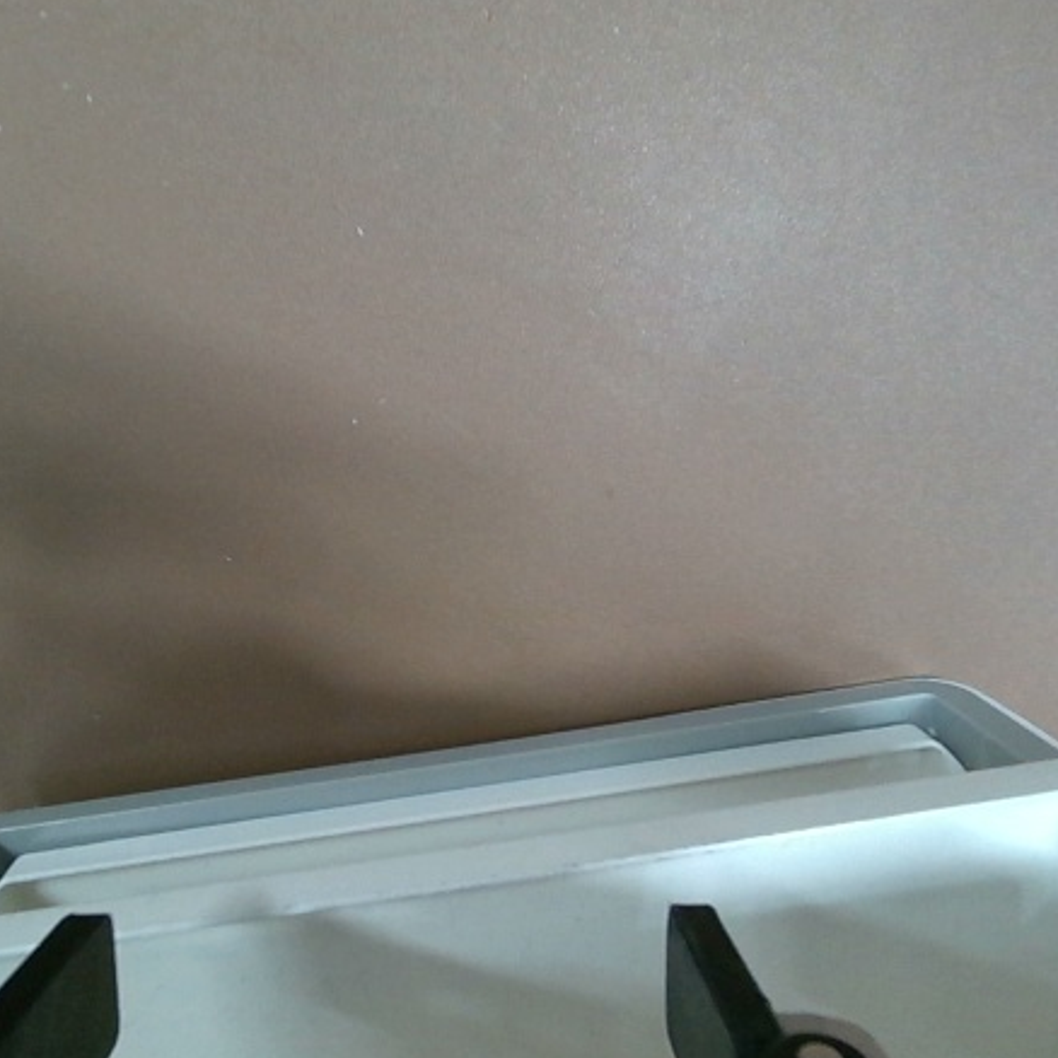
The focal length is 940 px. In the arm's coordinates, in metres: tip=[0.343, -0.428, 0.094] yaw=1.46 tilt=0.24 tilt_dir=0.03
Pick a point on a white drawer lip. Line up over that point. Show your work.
White drawer lip: at (474, 940)
Where the gripper would land: (398, 922)
Error right in the picture ≈ 0.014 m
Error up in the picture ≈ -0.005 m
Picture right, in the arm's axes = (cos(yaw), sin(yaw)) = (cos(1.46), sin(1.46)) = (0.111, 0.994)
Picture up, in the arm's axes = (-sin(yaw), cos(yaw)) = (-0.994, 0.111)
Move = error right × picture right + error up × picture up = 0.014 × (0.111, 0.994) + (-0.005) × (-0.994, 0.111) = (0.007, 0.013) m
New position = tip + move = (0.343, -0.428) + (0.007, 0.013) = (0.350, -0.415) m
Length of the move = √(0.007² + 0.013²) = 0.015 m
Lined up to begin with (within 0.02 m)? 0.015 < 0.02, so yes
